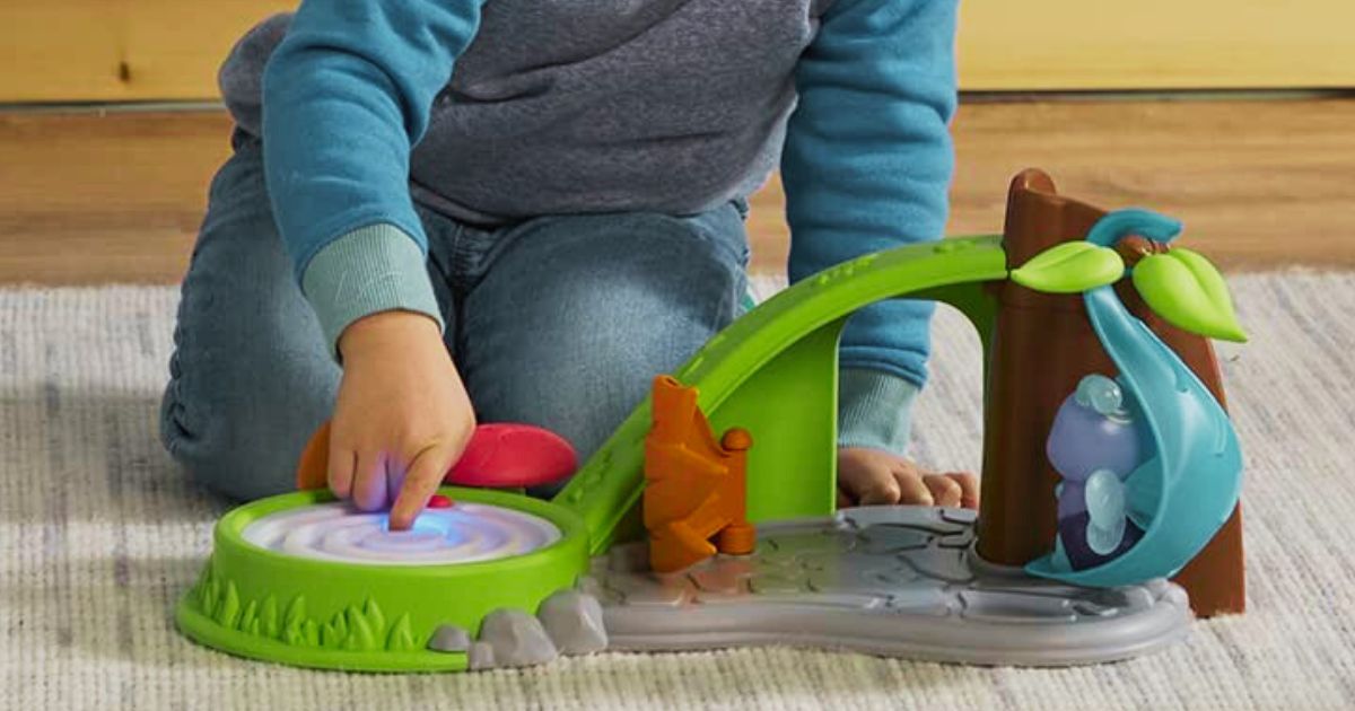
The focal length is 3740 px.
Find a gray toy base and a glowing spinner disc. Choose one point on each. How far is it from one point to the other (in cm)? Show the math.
Gray toy base: at (880, 598), depth ≈ 165.1 cm
Glowing spinner disc: at (401, 546), depth ≈ 164.7 cm
Gap in the image plane ≈ 21.2 cm
Depth gap = 165.1 − 164.7 = 0.4 cm
Straight-line distance = √(gap in the image plane² + depth gap²) = √(21.2² + 0.4²) = 21.2 cm
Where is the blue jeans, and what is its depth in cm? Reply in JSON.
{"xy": [495, 305], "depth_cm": 197.4}
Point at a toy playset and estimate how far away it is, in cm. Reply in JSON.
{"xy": [771, 488], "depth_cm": 175.9}
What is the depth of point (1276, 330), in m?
2.228
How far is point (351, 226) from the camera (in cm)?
169.6
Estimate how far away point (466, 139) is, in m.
1.957
